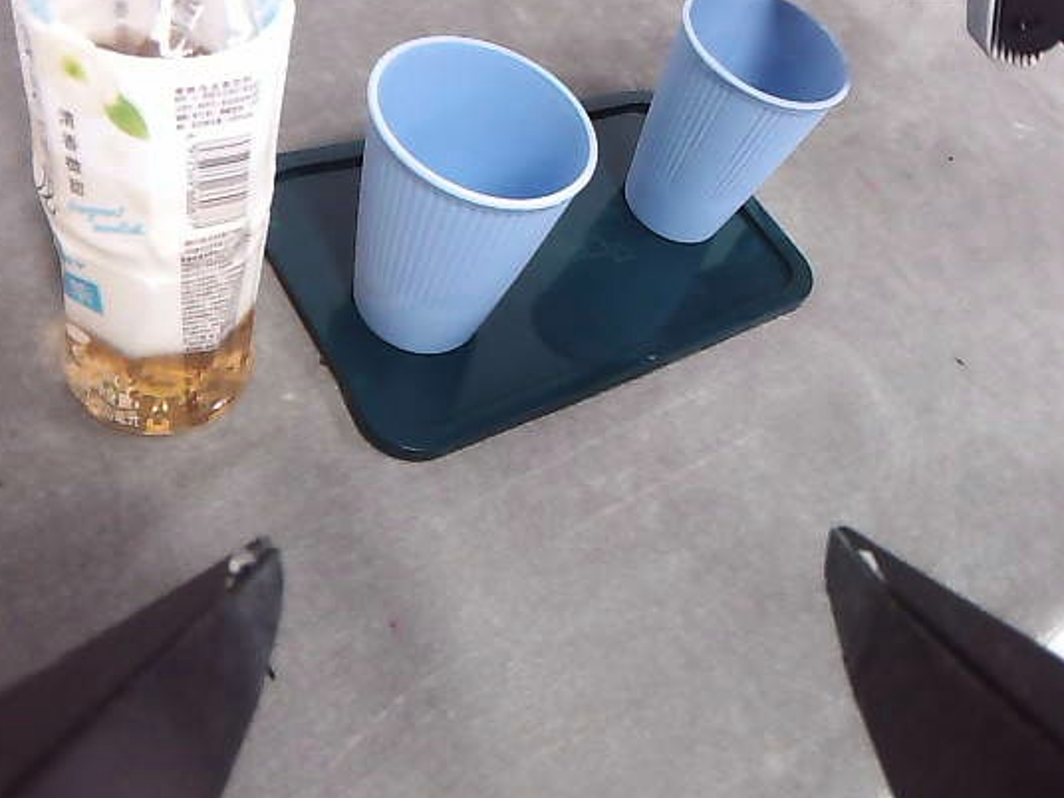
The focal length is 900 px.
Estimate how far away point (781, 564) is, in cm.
38.8
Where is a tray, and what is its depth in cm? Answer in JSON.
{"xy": [610, 302], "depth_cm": 43.6}
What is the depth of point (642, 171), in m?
0.460
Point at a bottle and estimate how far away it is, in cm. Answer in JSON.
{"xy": [151, 12], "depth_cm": 20.1}
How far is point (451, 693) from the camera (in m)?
0.313
